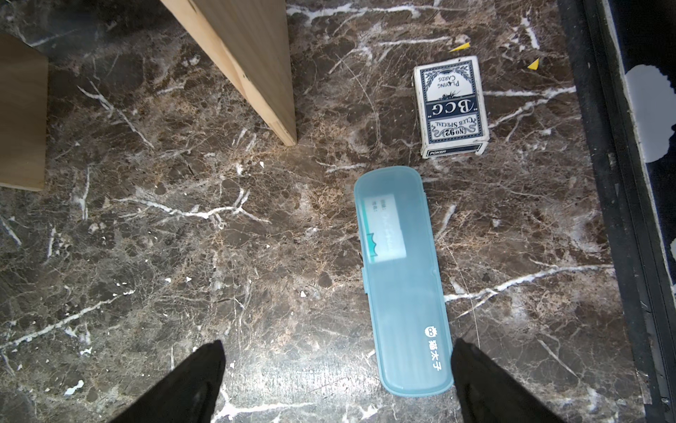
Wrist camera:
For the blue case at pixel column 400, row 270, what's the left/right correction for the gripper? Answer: Right: 6.6 cm
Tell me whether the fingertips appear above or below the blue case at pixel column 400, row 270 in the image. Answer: Below
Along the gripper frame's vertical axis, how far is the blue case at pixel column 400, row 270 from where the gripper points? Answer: Down: 6.8 cm
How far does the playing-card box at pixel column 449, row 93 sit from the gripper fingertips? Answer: 26.8 cm
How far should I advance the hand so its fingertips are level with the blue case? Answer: 13.6 cm
